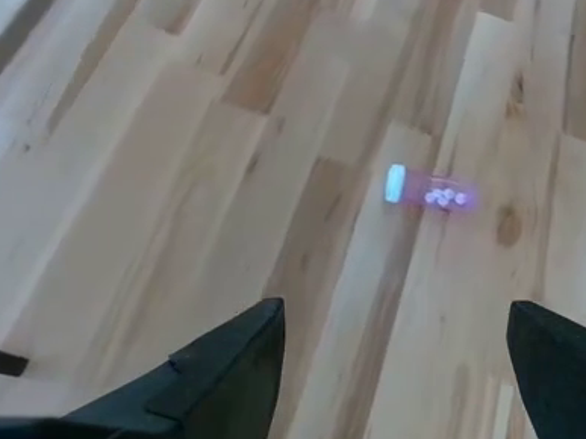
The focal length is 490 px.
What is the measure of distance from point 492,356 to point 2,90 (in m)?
0.391

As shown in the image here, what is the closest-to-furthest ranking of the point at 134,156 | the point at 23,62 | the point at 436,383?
the point at 436,383
the point at 134,156
the point at 23,62

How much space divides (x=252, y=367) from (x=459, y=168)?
319 mm

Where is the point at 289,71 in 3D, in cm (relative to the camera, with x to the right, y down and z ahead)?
(-0.1, -11.6, 39.5)

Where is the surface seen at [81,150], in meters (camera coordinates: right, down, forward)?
(-0.145, -0.047, 0.365)

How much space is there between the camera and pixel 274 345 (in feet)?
0.306

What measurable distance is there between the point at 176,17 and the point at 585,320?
15.29 inches

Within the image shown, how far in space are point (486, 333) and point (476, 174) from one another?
0.398 ft

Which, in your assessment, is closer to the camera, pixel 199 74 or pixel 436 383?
pixel 436 383

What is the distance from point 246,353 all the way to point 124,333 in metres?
0.260

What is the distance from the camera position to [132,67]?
0.393 meters

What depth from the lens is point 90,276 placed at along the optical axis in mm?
329

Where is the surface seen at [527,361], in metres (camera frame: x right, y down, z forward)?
(0.047, 0.028, 0.091)

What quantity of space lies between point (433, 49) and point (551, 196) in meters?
0.158

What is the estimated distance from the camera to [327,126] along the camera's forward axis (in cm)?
37.5

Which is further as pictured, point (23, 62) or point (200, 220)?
point (23, 62)

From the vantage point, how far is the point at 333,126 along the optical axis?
375 mm

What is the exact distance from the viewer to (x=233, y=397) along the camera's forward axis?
0.235 feet

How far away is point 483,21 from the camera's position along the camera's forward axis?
1.379ft

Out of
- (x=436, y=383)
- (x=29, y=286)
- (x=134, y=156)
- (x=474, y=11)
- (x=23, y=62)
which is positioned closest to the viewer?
(x=436, y=383)

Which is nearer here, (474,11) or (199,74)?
(199,74)

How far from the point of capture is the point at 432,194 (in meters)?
0.352

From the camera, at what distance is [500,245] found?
13.29 inches
